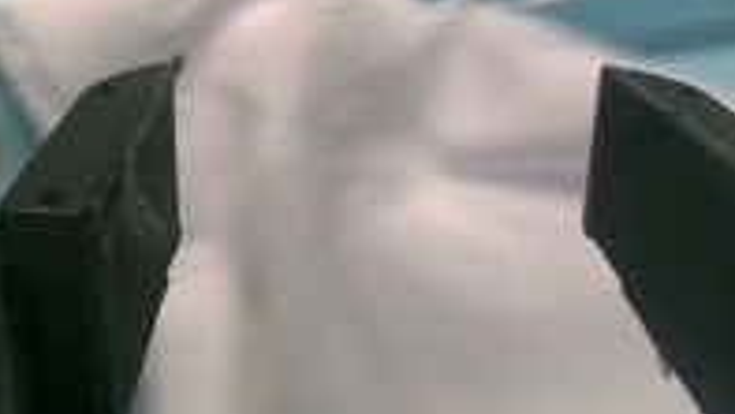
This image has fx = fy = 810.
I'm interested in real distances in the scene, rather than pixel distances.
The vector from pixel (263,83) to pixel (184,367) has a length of 57 mm.
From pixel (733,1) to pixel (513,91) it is 50 mm.
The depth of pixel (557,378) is 156 mm.
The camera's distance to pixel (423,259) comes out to 161 mm.
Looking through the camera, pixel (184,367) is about 159 mm away.
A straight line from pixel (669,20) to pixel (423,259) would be 73 mm long.
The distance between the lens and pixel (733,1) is 170 mm.
